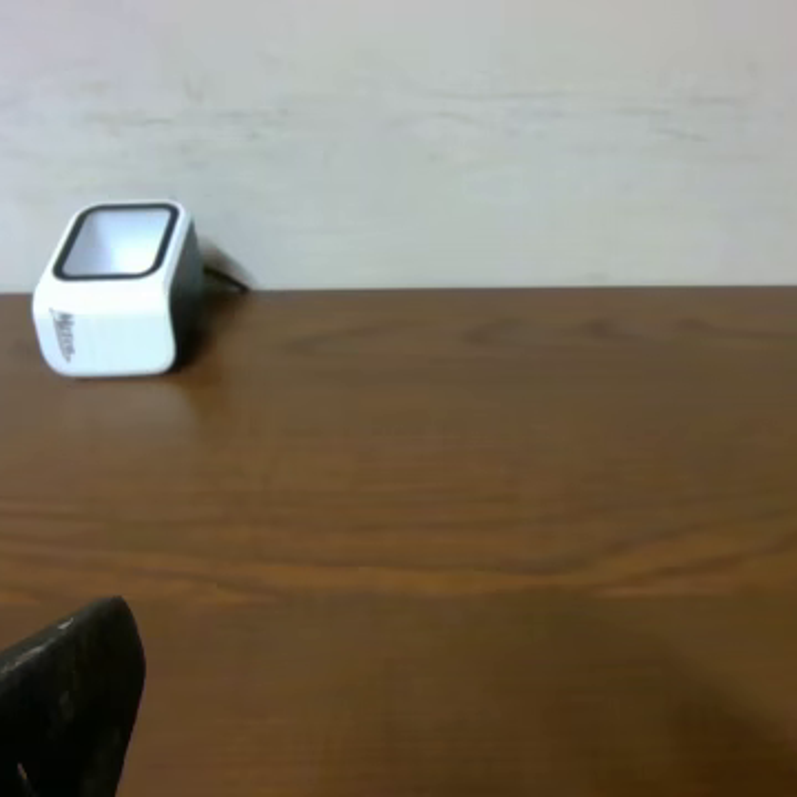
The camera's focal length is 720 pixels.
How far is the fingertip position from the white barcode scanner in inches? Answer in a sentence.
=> That's about 17.7 inches.
